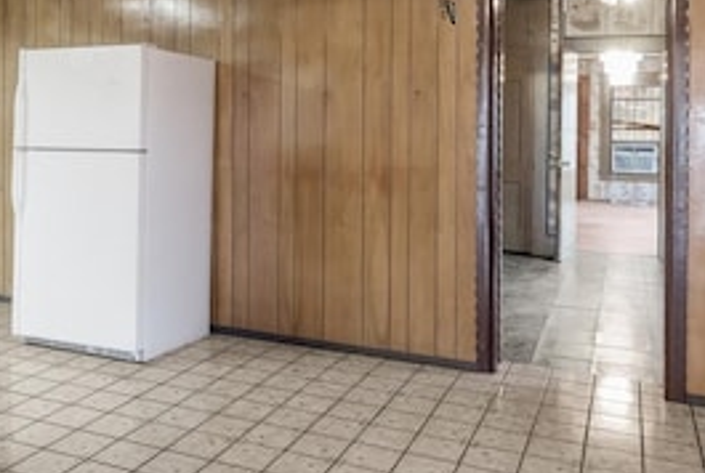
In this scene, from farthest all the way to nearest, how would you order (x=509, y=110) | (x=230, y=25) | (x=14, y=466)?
(x=509, y=110) > (x=230, y=25) > (x=14, y=466)

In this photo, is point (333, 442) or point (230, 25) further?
point (230, 25)

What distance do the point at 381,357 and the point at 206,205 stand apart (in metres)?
1.36

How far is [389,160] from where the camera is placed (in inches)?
176

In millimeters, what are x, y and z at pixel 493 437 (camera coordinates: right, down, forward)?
(575, 825, 3594)

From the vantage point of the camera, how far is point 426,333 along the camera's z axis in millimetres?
4527

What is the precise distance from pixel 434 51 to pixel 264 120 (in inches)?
43.9

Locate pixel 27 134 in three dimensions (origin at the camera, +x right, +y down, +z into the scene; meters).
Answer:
(-1.91, -0.60, 4.42)

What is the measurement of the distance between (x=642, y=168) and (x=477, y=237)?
38.1 ft

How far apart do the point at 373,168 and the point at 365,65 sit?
592mm

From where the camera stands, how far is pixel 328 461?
3.25 metres

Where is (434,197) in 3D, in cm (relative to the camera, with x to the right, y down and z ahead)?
(43, -23, 441)

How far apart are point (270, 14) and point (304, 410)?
2.29 metres

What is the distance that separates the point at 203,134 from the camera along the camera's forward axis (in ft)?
15.4

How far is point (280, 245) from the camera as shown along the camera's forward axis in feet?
15.7

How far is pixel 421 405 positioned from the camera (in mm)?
3934

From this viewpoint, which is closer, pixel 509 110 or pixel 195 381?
pixel 195 381

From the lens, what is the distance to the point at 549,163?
814 centimetres

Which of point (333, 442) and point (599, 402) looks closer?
point (333, 442)

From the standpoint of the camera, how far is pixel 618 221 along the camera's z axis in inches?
474

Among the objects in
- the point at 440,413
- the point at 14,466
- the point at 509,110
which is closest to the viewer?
the point at 14,466

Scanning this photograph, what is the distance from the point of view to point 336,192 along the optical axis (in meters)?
4.62

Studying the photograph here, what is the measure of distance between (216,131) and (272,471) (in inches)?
93.2
